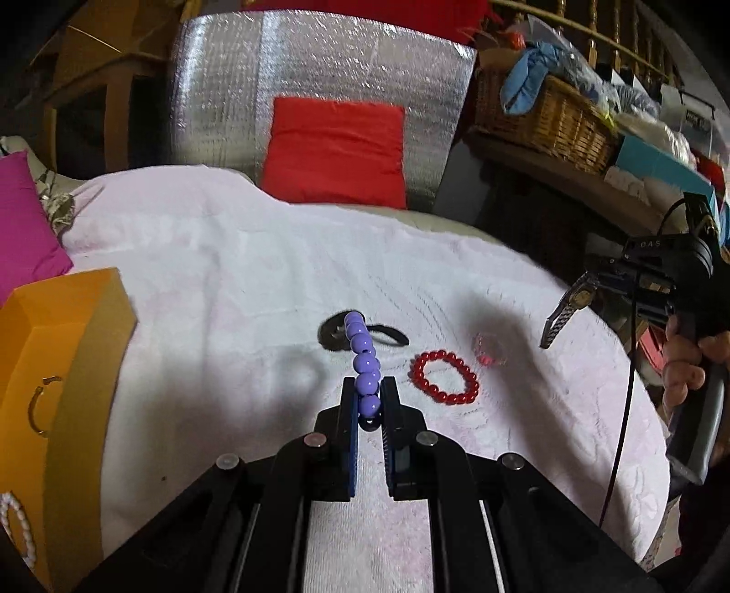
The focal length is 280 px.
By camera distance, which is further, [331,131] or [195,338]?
[331,131]

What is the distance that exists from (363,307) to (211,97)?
2.922 feet

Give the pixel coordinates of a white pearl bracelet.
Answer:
(18, 529)

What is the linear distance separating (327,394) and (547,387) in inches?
9.21

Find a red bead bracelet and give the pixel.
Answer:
[446, 377]

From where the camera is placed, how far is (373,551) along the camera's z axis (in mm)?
120

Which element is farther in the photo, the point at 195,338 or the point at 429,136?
the point at 429,136

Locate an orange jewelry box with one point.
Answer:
(50,365)

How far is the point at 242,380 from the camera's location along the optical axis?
197mm

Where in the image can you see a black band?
(392, 334)

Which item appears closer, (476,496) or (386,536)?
(476,496)

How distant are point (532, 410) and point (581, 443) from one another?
7.3 cm

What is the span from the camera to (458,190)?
3.168ft

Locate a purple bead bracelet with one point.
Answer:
(363, 356)

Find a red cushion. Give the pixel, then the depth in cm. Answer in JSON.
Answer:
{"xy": [336, 151], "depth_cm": 66.3}

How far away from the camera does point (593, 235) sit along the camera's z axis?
612mm

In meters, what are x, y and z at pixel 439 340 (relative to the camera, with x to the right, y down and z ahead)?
(0.076, 0.028, 0.273)

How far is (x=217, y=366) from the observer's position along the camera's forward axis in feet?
0.660

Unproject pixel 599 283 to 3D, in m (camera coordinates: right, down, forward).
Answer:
(0.235, -0.029, 0.205)

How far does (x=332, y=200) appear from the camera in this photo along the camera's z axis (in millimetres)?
659

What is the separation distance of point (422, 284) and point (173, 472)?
1.075ft

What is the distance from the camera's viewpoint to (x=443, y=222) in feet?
2.175

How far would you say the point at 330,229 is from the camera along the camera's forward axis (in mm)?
443
